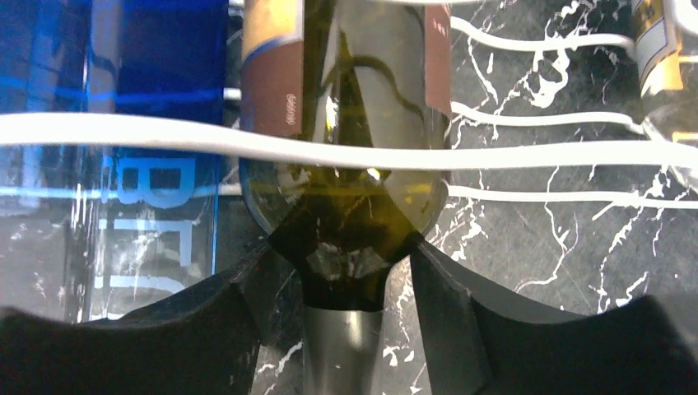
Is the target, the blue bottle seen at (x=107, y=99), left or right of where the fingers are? left
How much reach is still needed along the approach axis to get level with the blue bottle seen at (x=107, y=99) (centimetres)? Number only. 4.5
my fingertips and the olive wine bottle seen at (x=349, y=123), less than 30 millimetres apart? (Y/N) N.
